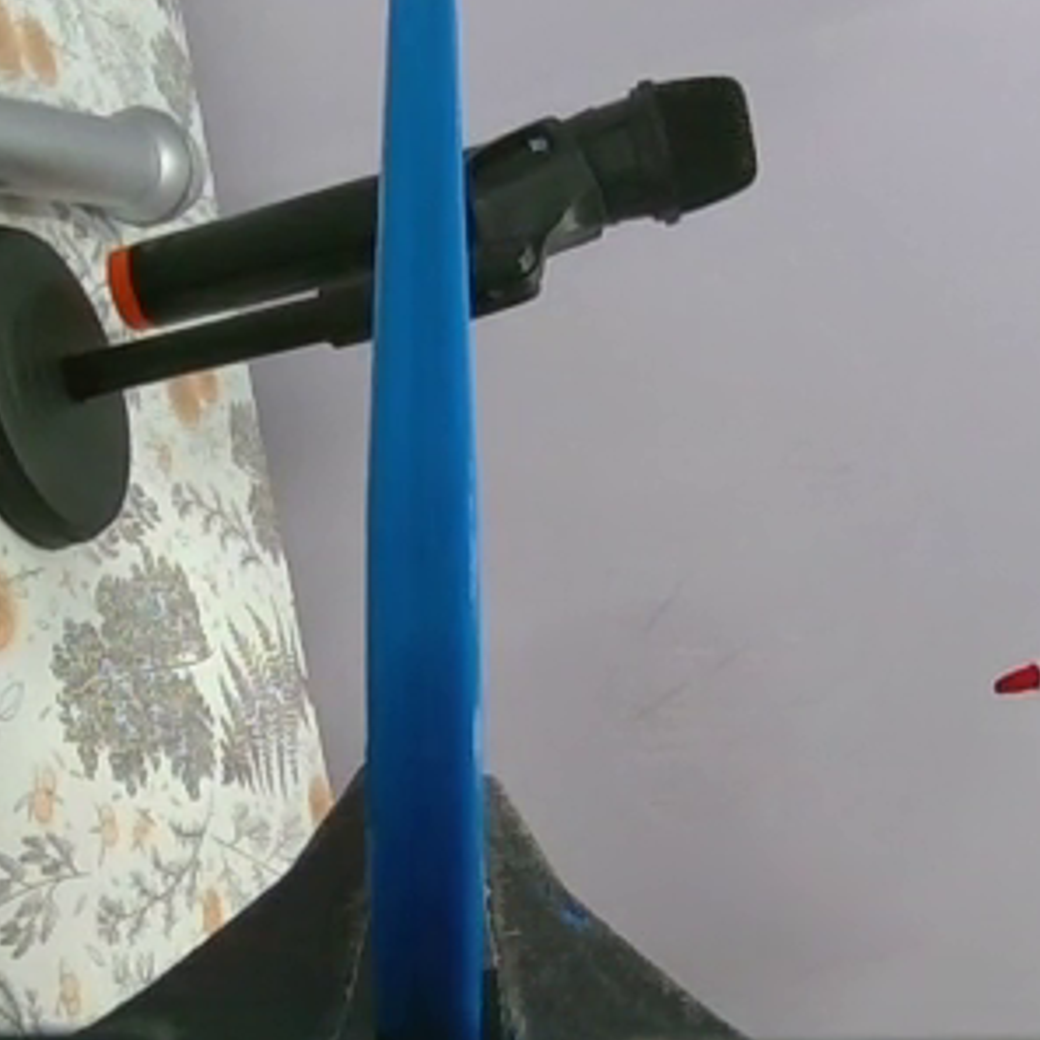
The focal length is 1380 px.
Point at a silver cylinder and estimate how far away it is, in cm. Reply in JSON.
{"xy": [12, 145], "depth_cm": 45.9}
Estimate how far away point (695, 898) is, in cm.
79.1
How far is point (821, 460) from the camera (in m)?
0.762
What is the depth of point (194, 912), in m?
0.558
